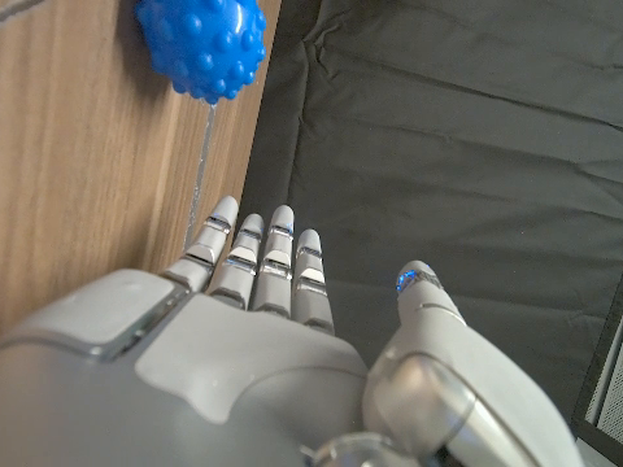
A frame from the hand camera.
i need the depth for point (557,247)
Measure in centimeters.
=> roughly 62.4 cm
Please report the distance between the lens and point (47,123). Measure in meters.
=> roughly 0.104 m
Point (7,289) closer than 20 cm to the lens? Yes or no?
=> yes
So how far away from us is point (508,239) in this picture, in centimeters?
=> roughly 61.1 cm
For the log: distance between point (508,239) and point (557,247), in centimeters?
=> roughly 11.2 cm
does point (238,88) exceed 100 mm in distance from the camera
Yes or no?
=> yes
